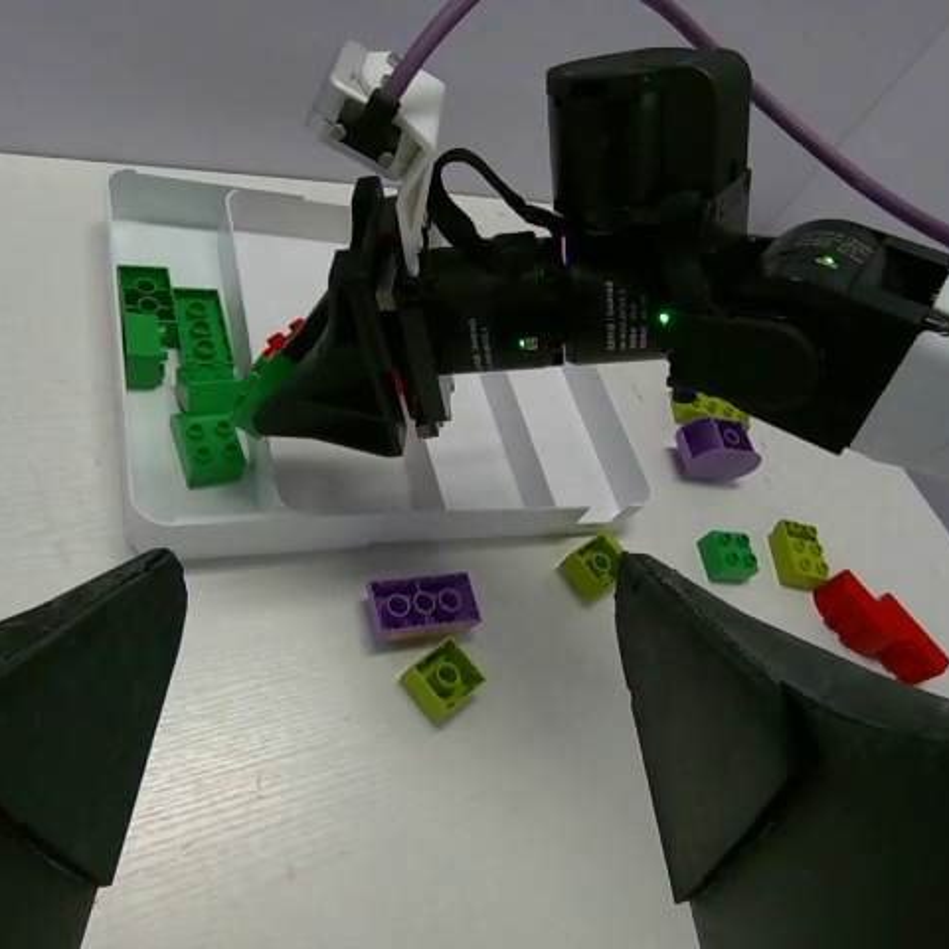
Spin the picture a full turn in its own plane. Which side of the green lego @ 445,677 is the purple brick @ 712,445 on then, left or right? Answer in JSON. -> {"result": "right"}
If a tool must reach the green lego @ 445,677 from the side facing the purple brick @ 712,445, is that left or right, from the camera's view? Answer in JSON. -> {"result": "right"}
